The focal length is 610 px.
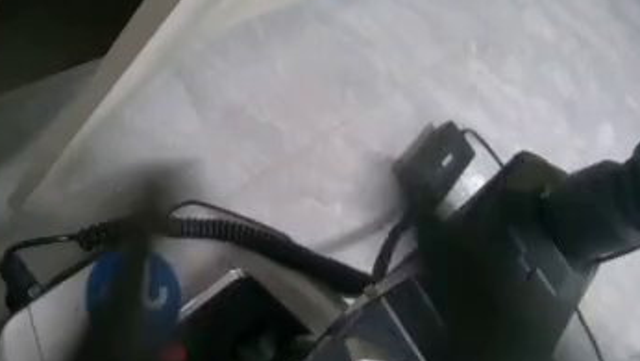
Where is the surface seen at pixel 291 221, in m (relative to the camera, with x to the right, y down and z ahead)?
(-0.049, 0.066, 0.973)

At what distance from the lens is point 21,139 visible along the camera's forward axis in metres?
0.717

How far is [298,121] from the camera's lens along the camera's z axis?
1033mm

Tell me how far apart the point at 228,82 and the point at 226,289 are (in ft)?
1.487

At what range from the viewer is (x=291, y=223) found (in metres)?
0.973

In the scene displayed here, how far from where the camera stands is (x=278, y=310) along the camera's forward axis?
0.623m

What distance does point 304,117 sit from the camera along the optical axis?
1.045 m

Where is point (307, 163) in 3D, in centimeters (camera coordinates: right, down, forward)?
(-2.4, -2.8, 102.4)

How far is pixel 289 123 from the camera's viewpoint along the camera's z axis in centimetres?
101.9

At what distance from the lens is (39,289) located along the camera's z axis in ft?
1.640

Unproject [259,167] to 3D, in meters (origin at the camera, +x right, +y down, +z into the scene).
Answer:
(-0.098, -0.020, 0.952)

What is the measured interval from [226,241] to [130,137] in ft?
0.888

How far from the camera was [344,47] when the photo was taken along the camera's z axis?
1.160m

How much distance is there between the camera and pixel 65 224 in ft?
2.375
